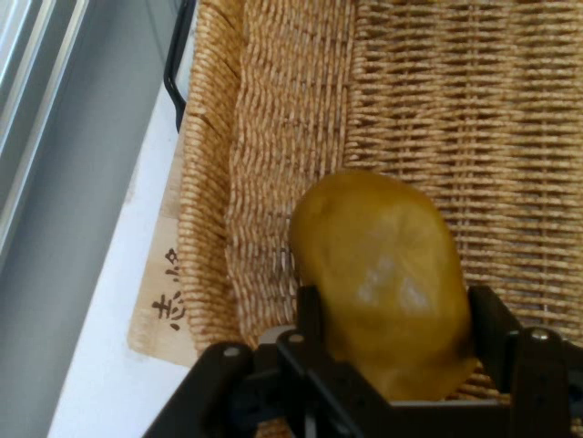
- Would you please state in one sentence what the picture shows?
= The picture shows a black gripper around a smooth, brownish-yellow, potato-like object at a woven basket.
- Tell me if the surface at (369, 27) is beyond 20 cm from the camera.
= Yes
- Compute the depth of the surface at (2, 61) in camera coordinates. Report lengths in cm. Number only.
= 36.5
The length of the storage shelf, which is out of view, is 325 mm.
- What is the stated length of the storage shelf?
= It is 325 mm.
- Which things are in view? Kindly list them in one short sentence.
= In view are a brownish-yellow potato-like object, a woven basket, a black gripper, a black loop-shaped item, and a tan piece with dark characters on a white surface.
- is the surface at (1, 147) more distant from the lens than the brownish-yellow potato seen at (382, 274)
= Yes
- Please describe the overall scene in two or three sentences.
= A black gripper is positioned around a rounded, brownish-yellow object that resembles a potato, above a tan woven basket. To the left of the basket are a white surface, a piece of tan material bearing dark written characters, and a grey area with metallic-looking strips.
